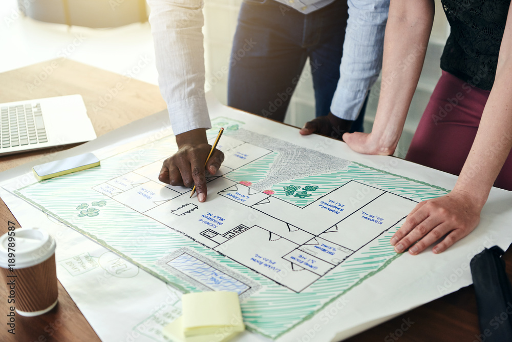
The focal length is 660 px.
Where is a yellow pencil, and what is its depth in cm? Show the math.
Pixel: (209, 155)
Edges: (190, 197), (222, 128)
Size in pixels = √((222 − 190)² + (197 − 128)²) = 76 px
Actual size ≈ 14.2 cm
Depth = focal length × actual size / size in pixels = 660 × 14.2 / 76 = 123.3 cm
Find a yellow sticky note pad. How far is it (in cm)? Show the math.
Pixel: (65, 166)
Edges: (34, 173), (98, 159)
Size in pixels = √((98 − 34)² + (173 − 159)²) = 66 px
Actual size ≈ 12.7 cm
Depth = focal length × actual size / size in pixels = 660 × 12.7 / 66 = 127.0 cm
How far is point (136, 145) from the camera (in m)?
1.371
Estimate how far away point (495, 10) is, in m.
1.179
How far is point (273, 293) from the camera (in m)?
0.939
